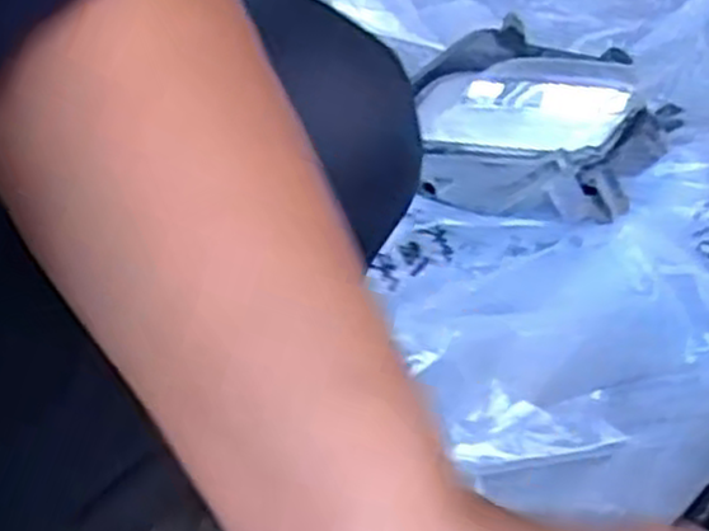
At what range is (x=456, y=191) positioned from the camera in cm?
89.8

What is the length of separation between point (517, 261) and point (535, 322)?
79mm

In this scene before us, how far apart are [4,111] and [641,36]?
37.01 inches

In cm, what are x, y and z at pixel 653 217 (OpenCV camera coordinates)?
(27.7, -4.4, 87.8)

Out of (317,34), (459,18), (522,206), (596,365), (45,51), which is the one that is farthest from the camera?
(459,18)

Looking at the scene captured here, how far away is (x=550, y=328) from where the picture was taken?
815mm

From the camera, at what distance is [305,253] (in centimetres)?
26.1

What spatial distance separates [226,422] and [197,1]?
121 mm

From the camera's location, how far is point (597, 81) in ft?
2.956

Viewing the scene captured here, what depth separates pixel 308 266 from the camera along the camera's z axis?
0.259 meters

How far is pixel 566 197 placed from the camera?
0.881 m

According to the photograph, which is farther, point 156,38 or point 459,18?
point 459,18

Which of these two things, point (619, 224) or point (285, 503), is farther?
point (619, 224)

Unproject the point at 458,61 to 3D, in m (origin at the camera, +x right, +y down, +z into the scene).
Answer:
(0.101, -0.197, 0.936)

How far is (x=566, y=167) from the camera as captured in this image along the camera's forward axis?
86.7cm

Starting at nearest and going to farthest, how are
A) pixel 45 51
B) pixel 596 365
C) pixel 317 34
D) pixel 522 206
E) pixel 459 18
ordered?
pixel 45 51 < pixel 317 34 < pixel 596 365 < pixel 522 206 < pixel 459 18

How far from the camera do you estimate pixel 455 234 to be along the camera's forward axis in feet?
2.872

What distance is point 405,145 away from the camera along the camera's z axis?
43.8 cm

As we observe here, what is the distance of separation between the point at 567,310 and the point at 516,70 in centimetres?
24.0

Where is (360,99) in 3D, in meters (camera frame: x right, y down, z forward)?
(0.003, -0.073, 0.429)

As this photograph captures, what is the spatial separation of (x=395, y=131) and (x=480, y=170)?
457mm

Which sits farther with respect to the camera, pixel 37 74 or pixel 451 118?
pixel 451 118

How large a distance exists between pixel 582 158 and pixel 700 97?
9.64 inches
